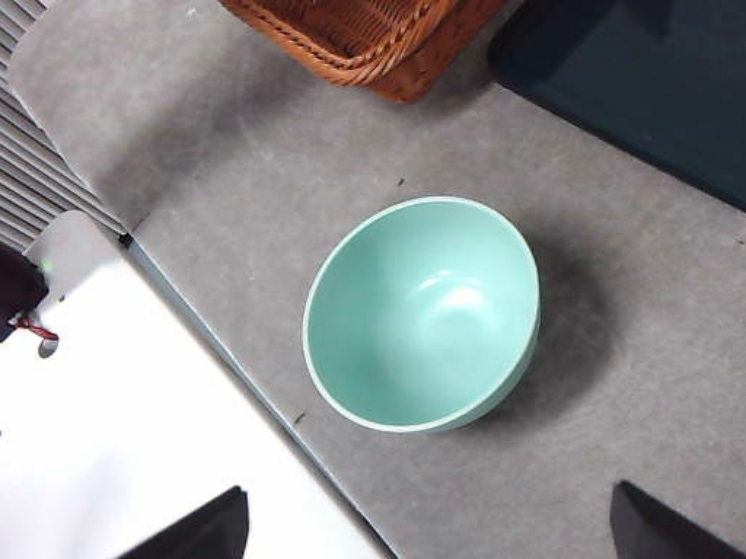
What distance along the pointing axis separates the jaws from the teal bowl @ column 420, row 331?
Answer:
23.8 cm
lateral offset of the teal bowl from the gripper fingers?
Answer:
0.6 cm to the left
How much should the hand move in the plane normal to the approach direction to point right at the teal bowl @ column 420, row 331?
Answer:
0.6 cm to the left / 5.1 cm down
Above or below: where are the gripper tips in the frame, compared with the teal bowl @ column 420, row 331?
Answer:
below
